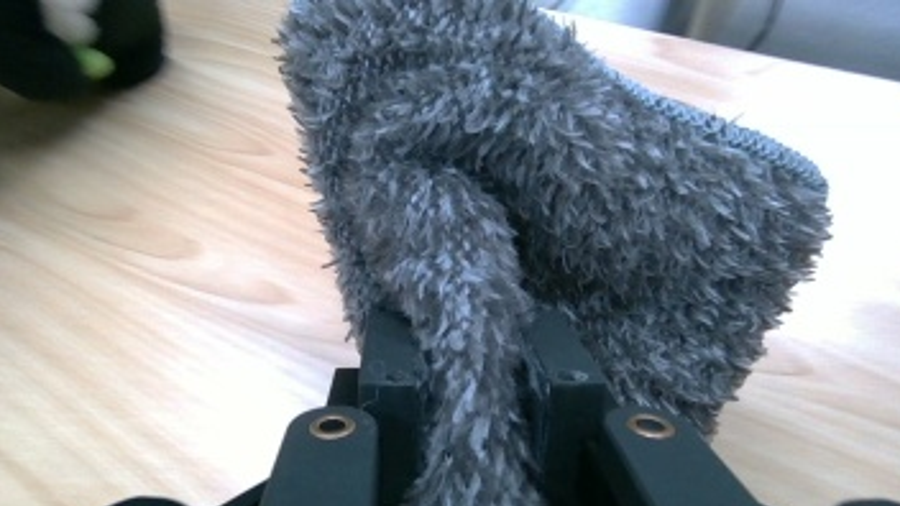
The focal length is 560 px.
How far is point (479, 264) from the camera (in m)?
0.09
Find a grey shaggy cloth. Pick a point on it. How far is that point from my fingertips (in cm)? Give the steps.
Where the fingertips would meet: pixel (457, 338), depth ≈ 11.2 cm
Grey shaggy cloth: pixel (533, 187), depth ≈ 9.4 cm
Ahead = object depth - fingertip depth = 9.4 - 11.2 = -1.8 cm
Right of the fingertips ≈ 1.1 cm
Down from the fingertips ≈ -2.7 cm
Distance = √(ahead² + right² + down²) = √((-1.8)² + 1.1² + (-2.7)²) = 3.4 cm
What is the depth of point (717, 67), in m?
0.28
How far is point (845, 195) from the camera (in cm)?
21.8
